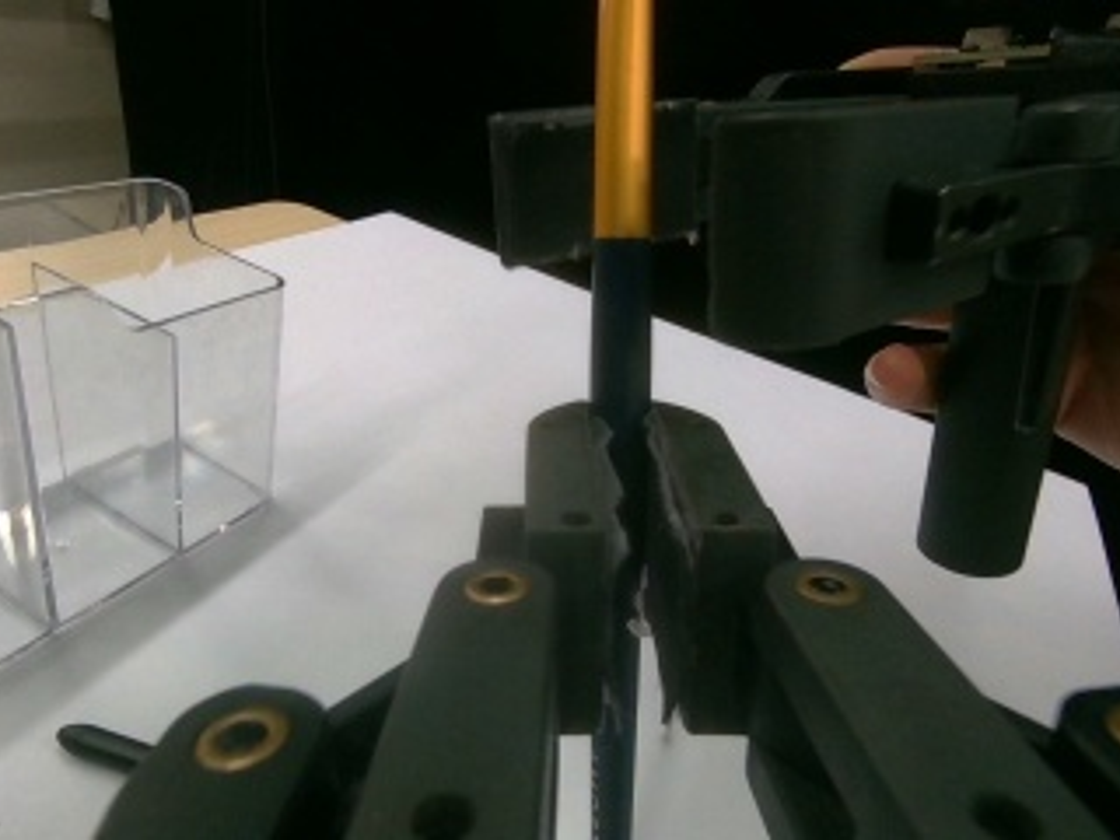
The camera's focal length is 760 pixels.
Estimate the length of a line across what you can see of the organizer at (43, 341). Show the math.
Actual size ≈ 12.3 cm
Edge pixels: (43, 194), (43, 638)
Apparent size = 638 - 194 = 444 px
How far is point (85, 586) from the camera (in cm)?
20.9
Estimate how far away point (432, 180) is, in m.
1.046
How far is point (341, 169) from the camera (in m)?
1.160
